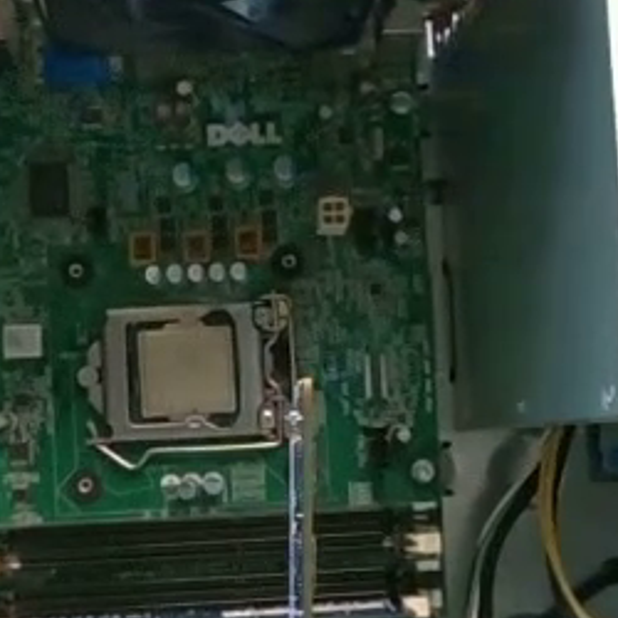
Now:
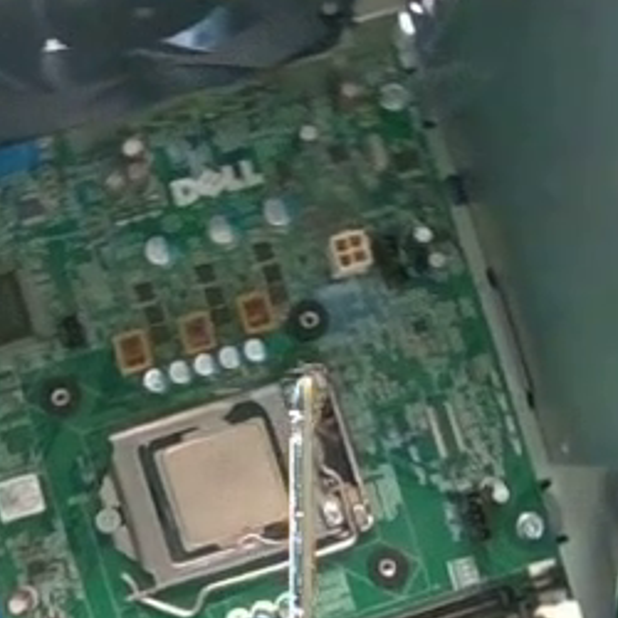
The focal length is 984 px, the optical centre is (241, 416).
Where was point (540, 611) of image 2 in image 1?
[410, 536]
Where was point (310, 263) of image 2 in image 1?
[300, 216]
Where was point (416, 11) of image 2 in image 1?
[438, 39]
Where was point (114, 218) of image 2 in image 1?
[156, 142]
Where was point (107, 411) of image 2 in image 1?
[110, 291]
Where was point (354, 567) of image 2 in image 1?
[274, 465]
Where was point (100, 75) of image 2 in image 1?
[169, 19]
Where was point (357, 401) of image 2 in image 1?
[310, 335]
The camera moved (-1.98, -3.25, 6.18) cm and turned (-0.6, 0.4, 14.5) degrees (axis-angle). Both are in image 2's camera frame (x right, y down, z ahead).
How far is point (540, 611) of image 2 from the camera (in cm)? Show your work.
Same point in image 1: (410, 536)
Lens distortion: small
With the camera's turn undone = (410, 536) rotated by (0.6, -0.4, -14.5) degrees = (426, 480)
Shift in y = 480 - 611 = -131 px
Pixels from centre = 480 - 416 = 64 px
Depth = (focal length * move down - pixels from centre * move ahead) / shift = (984 * (-3.25) - 64 * 6.18) / (-131) = (-3198 - 395.52) / (-131) = -3593.52 / (-131) = 27.4 cm
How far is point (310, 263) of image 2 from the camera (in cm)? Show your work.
Same point in image 1: (300, 216)
Lens distortion: small
With the camera's turn undone = (300, 216) rotated by (0.6, -0.4, -14.5) degrees = (240, 198)
Shift in x = 240 - 310 = -70 px
Pixels from centre = 240 - 241 = -1 px
Depth = (focal length * move right - pixels from centre * move ahead) / shift = (984 * (-1.98) - (-1) * 6.18) / (-70) = (-1948.32 - (-6.18)) / (-70) = -1942.14 / (-70) = 27.7 cm
